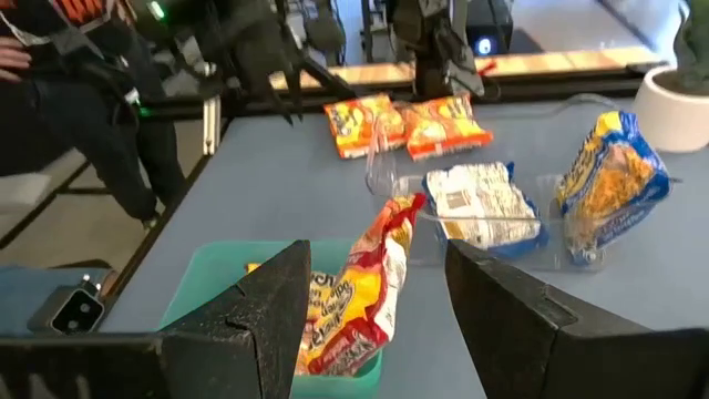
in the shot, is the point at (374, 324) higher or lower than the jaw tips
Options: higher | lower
lower
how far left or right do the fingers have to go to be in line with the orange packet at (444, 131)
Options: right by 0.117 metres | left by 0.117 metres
right by 0.117 metres
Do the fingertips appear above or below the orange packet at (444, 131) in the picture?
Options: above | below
below
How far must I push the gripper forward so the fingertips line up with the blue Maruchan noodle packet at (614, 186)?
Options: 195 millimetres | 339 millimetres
195 millimetres
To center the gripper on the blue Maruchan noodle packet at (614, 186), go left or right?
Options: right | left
right
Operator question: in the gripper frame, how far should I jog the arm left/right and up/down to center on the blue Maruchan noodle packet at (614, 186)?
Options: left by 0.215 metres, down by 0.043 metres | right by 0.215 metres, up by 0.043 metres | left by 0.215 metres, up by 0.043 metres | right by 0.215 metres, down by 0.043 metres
right by 0.215 metres, down by 0.043 metres
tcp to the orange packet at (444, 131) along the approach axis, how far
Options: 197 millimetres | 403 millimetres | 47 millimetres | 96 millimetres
403 millimetres
